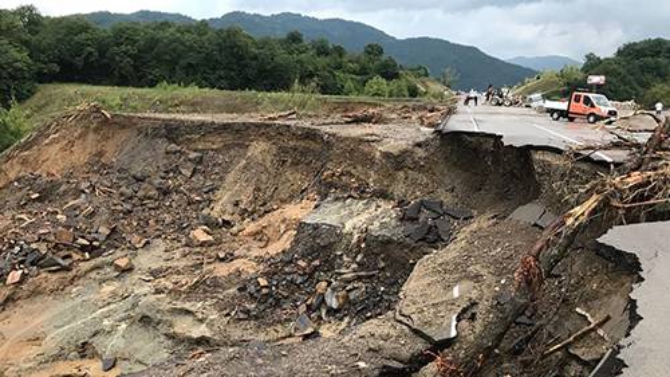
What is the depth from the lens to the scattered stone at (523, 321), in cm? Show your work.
Edges: (515, 318), (535, 322)
True size across the line of sight ≈ 21.5 cm
Apparent size = √((535 - 515)² + (322 - 318)²) = 20 px
Focal length ≈ 650 px
Distance = focal length · true size / apparent size = 650 · 21.5 / 20 = 698.8 cm
